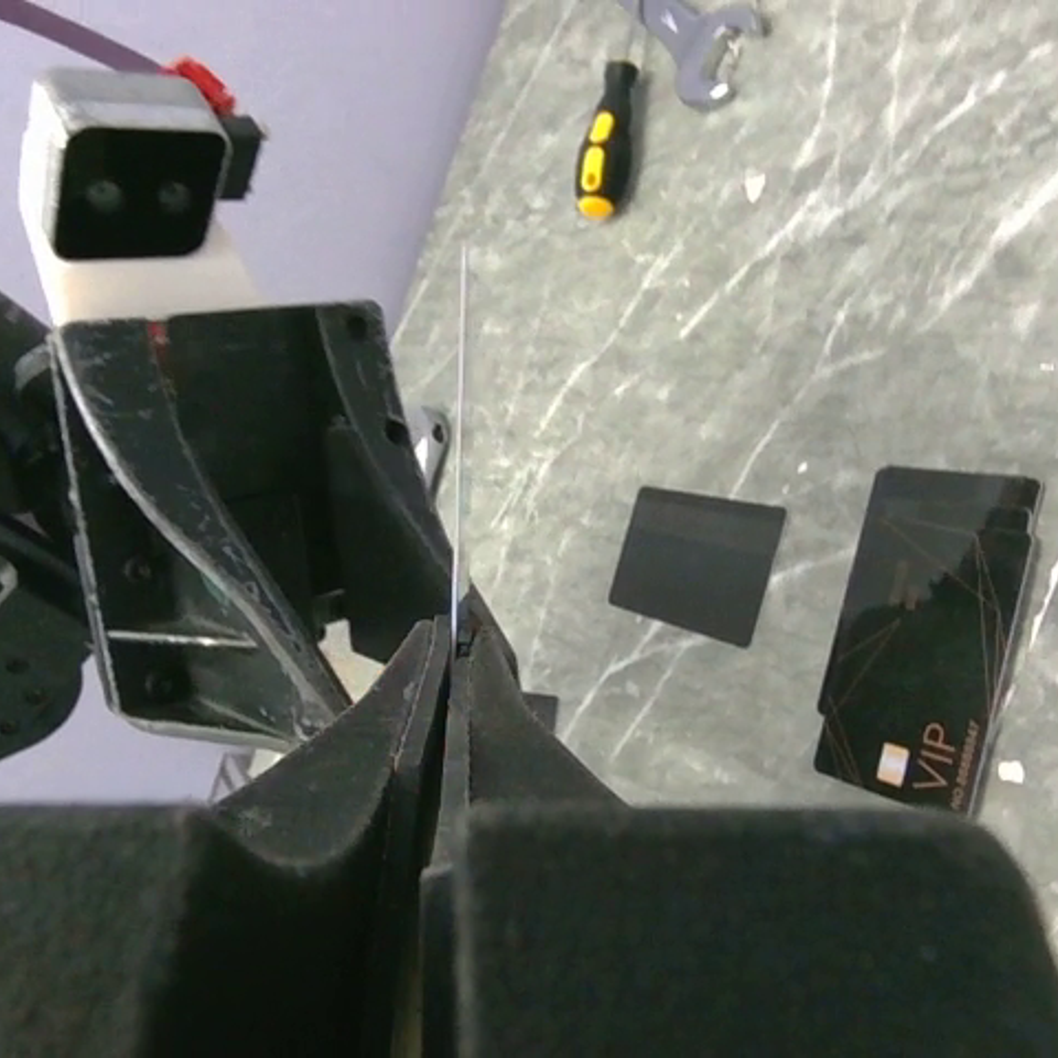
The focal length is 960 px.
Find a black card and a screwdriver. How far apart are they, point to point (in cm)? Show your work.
Black card: at (918, 666), depth ≈ 29.0 cm
Screwdriver: at (607, 155), depth ≈ 47.7 cm
Difference in the image plane ≈ 23.9 cm
Depth difference = 47.7 - 29.0 = 18.7 cm
Total distance = sqrt(difference in the image plane^2 + depth difference^2) = sqrt(23.9^2 + 18.7^2) = 30.3 cm
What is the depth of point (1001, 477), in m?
0.284
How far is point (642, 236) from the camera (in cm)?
46.5
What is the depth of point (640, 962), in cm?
3.0
